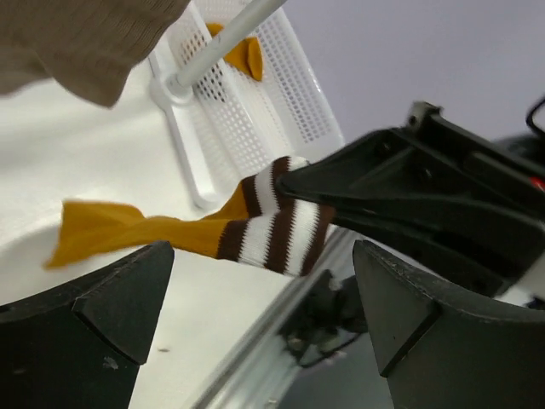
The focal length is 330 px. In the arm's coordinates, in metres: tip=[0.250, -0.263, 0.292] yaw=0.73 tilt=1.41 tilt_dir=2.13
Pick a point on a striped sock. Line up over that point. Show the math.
Striped sock: pixel (266, 229)
Spot straight below the gripper: (256, 247)
Error right in the picture ≈ 0.004 m
Error up in the picture ≈ 0.009 m
Picture right, in the arm's axes = (cos(yaw), sin(yaw)) = (cos(0.73), sin(0.73)) = (0.745, 0.667)
Picture up, in the arm's axes = (-sin(yaw), cos(yaw)) = (-0.667, 0.745)
Move = error right * picture right + error up * picture up = 0.004 * (0.745, 0.667) + 0.009 * (-0.667, 0.745) = (-0.003, 0.009) m
Target = tip + move = (0.250, -0.263) + (-0.003, 0.009) = (0.247, -0.254) m
Length of the move = sqrt((-0.003)^2 + 0.009^2) = 0.009 m
Lined up before the move (within 0.02 m)? 0.009 < 0.02, so yes
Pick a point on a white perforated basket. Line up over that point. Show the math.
White perforated basket: pixel (250, 123)
Spot straight below the gripper: (256, 247)
Error right in the picture ≈ 0.154 m
Error up in the picture ≈ 0.270 m
Picture right, in the arm's axes = (cos(yaw), sin(yaw)) = (cos(0.73), sin(0.73)) = (0.745, 0.667)
Picture up, in the arm's axes = (-sin(yaw), cos(yaw)) = (-0.667, 0.745)
Move = error right * picture right + error up * picture up = 0.154 * (0.745, 0.667) + 0.270 * (-0.667, 0.745) = (-0.065, 0.304) m
Target = tip + move = (0.250, -0.263) + (-0.065, 0.304) = (0.185, 0.041) m
Length of the move = sqrt((-0.065)^2 + 0.304^2) = 0.311 m
Lined up before the move (within 0.02 m)? 0.311 >= 0.02, so no
